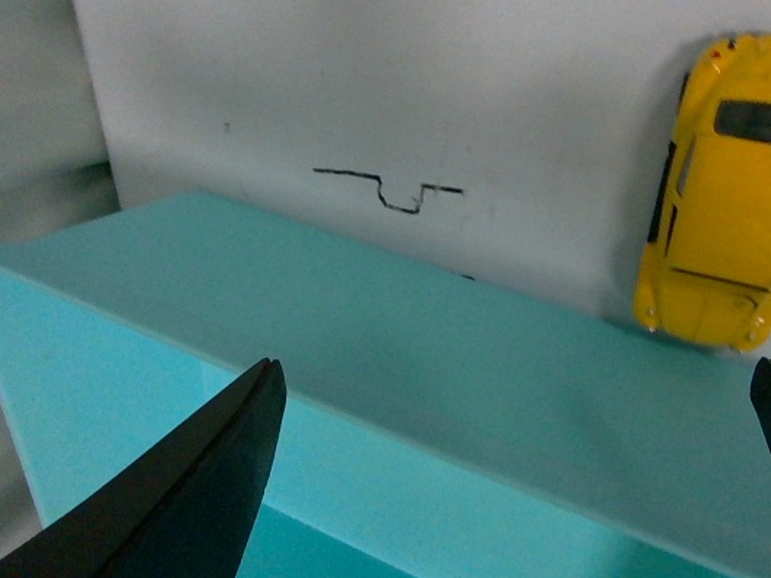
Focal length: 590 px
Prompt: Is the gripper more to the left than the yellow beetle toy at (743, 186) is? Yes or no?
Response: Yes.

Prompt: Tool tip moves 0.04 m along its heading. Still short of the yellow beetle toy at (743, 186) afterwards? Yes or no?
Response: Yes.

